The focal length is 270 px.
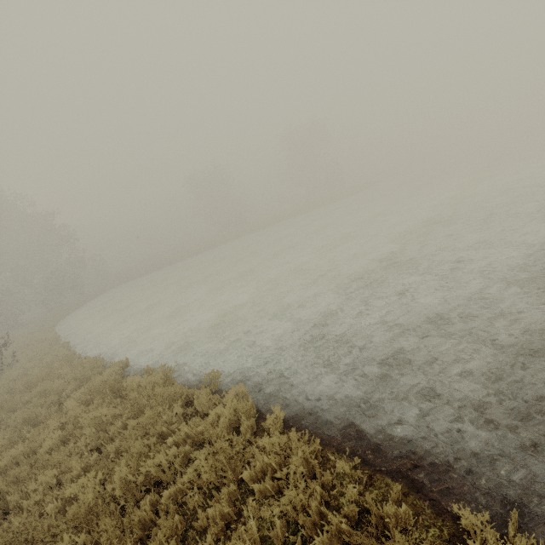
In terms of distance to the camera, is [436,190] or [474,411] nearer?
[474,411]

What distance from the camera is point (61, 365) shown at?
12.3 meters

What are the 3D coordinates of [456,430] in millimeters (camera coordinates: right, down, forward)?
(2603, 2230, 3848)

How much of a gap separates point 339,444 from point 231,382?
337 cm

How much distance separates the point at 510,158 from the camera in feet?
81.8

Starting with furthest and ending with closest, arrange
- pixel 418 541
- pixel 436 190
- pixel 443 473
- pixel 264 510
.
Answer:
pixel 436 190 → pixel 264 510 → pixel 443 473 → pixel 418 541

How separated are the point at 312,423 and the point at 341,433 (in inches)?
22.2

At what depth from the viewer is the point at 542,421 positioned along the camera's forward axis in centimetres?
357

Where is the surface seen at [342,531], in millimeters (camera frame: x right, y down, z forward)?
(778, 2873, 3020)

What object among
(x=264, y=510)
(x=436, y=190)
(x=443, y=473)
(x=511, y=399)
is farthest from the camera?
(x=436, y=190)

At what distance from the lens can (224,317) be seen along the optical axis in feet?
40.1

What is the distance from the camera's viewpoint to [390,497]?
328 cm

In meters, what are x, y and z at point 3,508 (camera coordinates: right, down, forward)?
(-5.21, 4.58, 5.28)

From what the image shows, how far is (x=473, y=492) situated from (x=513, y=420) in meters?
1.27

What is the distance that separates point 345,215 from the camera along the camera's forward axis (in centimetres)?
2948

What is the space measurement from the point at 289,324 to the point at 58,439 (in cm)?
664

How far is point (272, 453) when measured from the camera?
4.20 meters

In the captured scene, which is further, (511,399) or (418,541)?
(511,399)

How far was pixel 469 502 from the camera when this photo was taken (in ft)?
9.89

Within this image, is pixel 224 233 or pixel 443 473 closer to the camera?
pixel 443 473
